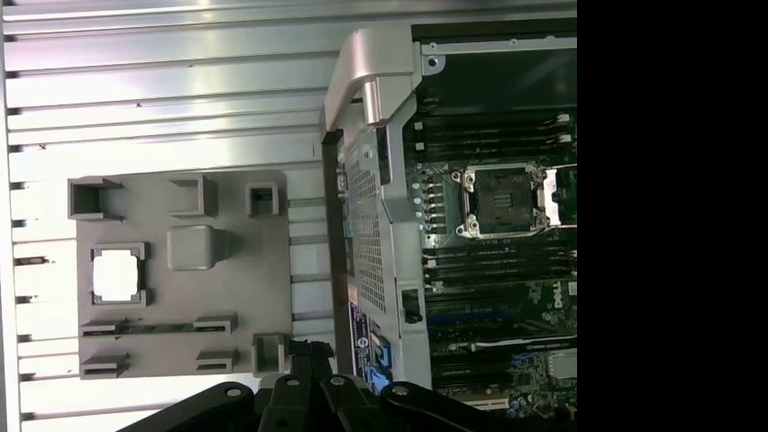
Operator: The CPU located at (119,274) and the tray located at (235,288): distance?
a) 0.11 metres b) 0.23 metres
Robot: a
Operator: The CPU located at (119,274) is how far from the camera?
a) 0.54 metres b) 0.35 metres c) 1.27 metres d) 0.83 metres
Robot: b
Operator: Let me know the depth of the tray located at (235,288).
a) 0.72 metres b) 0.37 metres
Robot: b
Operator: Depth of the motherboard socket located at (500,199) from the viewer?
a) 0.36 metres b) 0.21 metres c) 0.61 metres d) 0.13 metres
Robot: a
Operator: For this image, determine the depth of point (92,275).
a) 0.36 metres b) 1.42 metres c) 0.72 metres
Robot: a
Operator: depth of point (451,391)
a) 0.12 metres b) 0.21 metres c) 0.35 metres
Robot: c
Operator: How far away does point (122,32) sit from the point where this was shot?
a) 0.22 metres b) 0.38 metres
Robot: b
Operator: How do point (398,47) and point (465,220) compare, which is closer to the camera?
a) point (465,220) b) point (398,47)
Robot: b
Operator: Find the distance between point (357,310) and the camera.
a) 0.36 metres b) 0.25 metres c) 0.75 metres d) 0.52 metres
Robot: a
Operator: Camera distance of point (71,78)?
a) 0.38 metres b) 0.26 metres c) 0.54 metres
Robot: a
